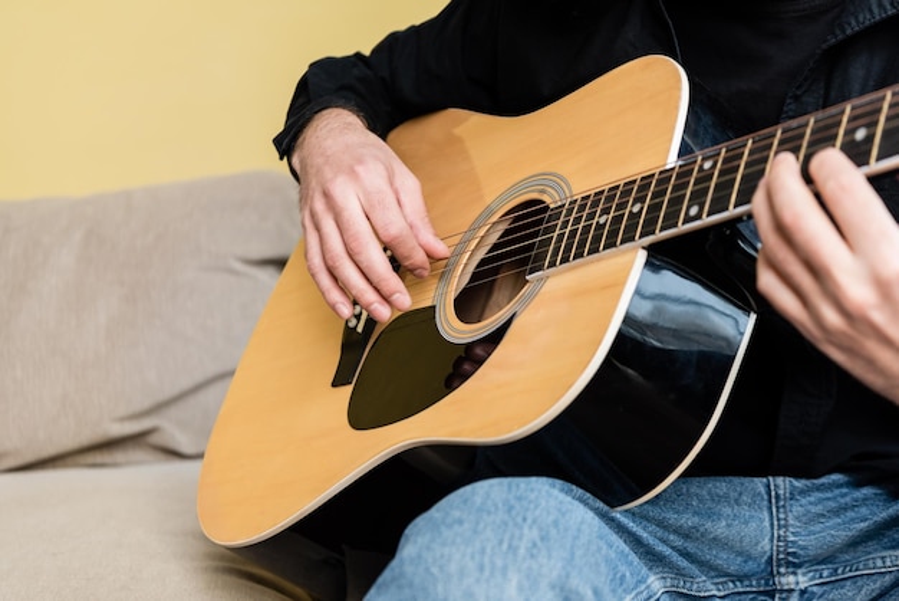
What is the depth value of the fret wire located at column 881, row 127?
89.3 cm.
